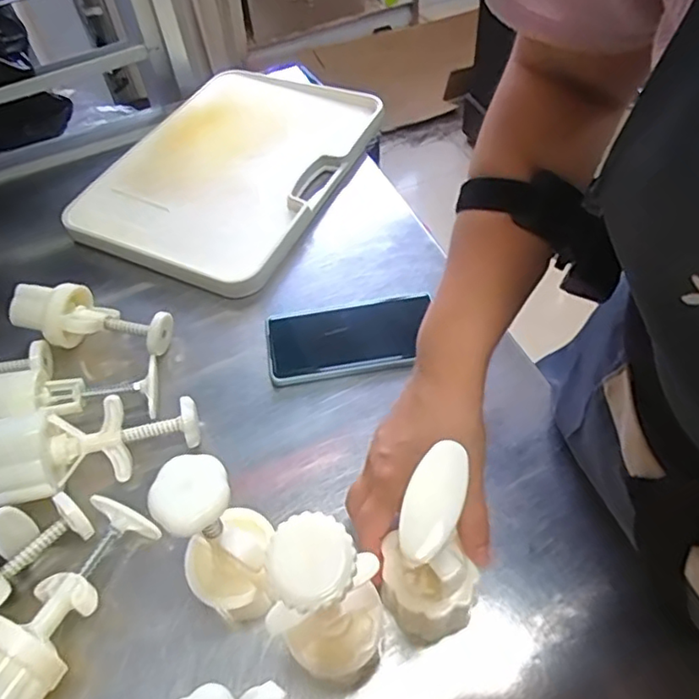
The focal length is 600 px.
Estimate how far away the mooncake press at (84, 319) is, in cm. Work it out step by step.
Opposite edges: (8, 311), (173, 324)
Real size ≈ 16.1 cm
Apparent size = √((173 - 8)² + (324 - 311)²) = 166 px
Distance = focal length × real size / apparent size = 600 × 16.1 / 166 = 58.2 cm
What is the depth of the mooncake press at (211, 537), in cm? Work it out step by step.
Opposite edges: (175, 456), (262, 616)
Real size ≈ 11.3 cm
Apparent size = √((262 - 175)² + (616 - 456)²) = 182 px
Distance = focal length × real size / apparent size = 600 × 11.3 / 182 = 37.3 cm
